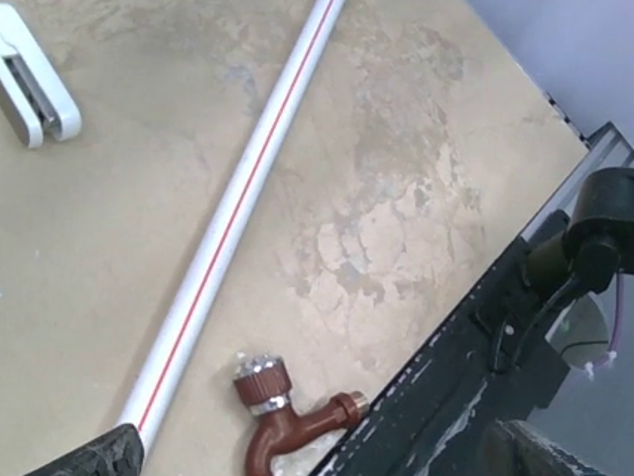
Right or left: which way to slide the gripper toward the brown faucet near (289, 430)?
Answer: left
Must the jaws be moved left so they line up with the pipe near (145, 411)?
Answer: yes
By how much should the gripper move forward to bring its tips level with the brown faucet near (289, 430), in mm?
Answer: 168
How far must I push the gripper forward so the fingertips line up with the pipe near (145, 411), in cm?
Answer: 15.3
